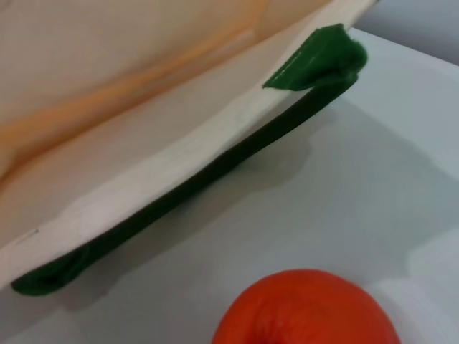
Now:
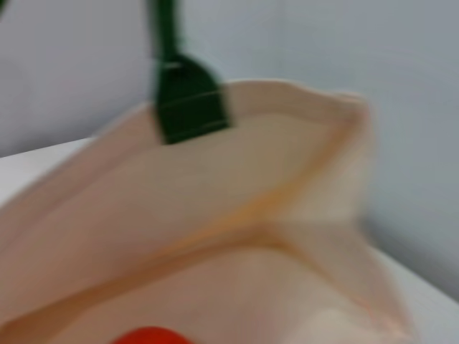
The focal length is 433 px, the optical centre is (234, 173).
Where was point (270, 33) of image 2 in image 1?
out of view
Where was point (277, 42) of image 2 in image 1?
out of view
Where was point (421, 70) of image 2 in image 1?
out of view
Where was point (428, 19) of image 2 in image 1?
out of view
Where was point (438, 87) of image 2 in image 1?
out of view
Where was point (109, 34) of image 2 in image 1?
out of view
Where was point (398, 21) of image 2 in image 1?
out of view
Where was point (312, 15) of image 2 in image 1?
out of view
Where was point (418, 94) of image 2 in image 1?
out of view
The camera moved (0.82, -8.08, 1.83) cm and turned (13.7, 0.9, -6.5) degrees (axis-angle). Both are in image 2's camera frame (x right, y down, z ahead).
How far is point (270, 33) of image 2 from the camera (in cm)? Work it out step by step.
Same point in image 1: out of view, so can't triangulate
Depth by eye ≈ 62.0 cm
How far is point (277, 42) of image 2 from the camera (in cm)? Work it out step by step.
Same point in image 1: out of view, so can't triangulate
Depth by eye ≈ 63.2 cm
